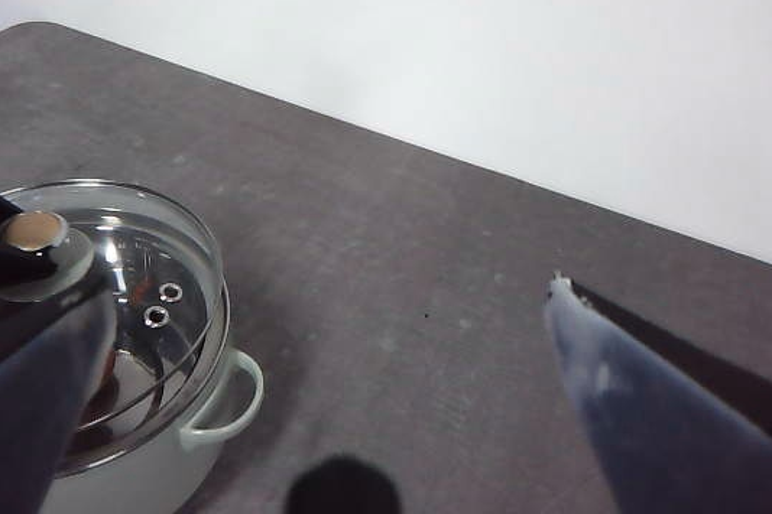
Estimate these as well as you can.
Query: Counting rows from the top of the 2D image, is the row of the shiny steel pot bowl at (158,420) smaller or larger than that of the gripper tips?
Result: larger
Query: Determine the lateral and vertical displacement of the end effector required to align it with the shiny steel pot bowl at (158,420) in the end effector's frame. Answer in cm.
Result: left 10.8 centimeters and down 22.6 centimeters
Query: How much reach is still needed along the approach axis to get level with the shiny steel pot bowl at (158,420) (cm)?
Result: 20.9 centimeters
